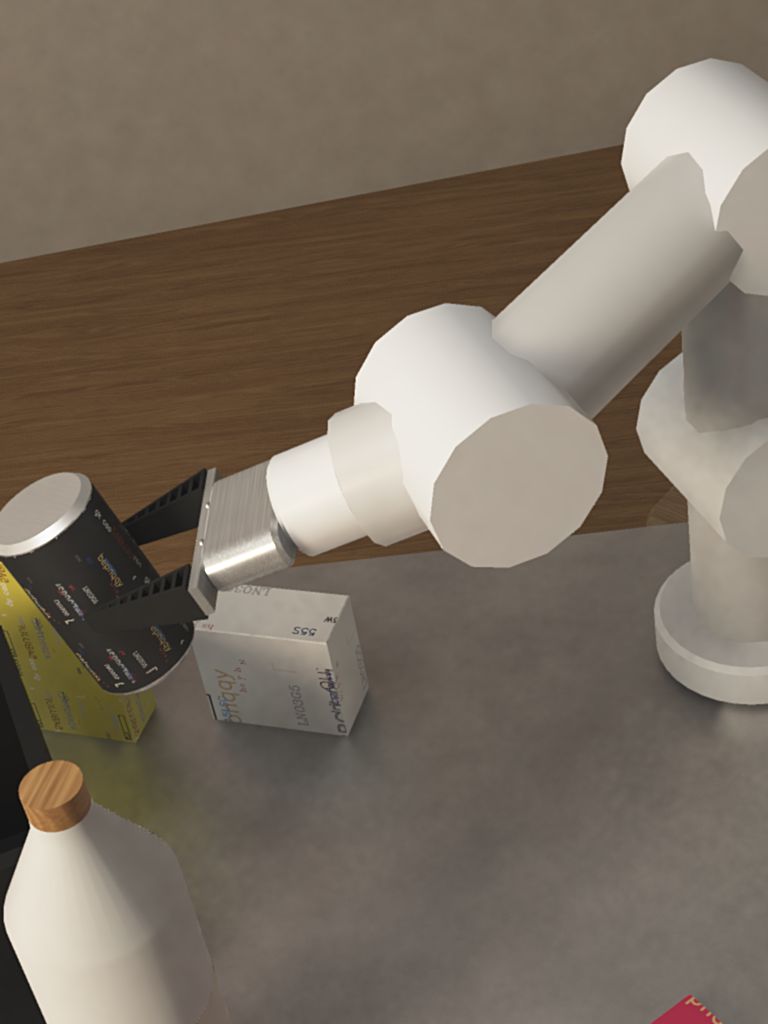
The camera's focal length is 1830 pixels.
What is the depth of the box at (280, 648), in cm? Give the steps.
Actual span ≈ 10.1 cm
Opposite edges: (273, 726), (287, 589)
Span in the image = sqrt((287 - 273)^2 + (726 - 589)^2) = 138 px
Distance = focal length * actual span / span in the image = 1830 * 10.1 / 138 = 133.9 cm
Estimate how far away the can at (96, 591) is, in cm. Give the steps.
Actual span ≈ 13.4 cm
Opposite edges: (22, 490), (162, 680)
Span in the image = sqrt((162 - 22)^2 + (680 - 490)^2) = 236 px
Distance = focal length * actual span / span in the image = 1830 * 13.4 / 236 = 103.9 cm
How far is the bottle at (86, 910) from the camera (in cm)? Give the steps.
Actual span ≈ 8.6 cm
Opposite edges: (9, 936), (183, 878)
Span in the image = sqrt((183 - 9)^2 + (936 - 878)^2) = 183 px
Distance = focal length * actual span / span in the image = 1830 * 8.6 / 183 = 86.0 cm
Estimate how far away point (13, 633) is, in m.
1.256
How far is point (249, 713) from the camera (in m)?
1.284
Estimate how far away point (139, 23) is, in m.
3.288
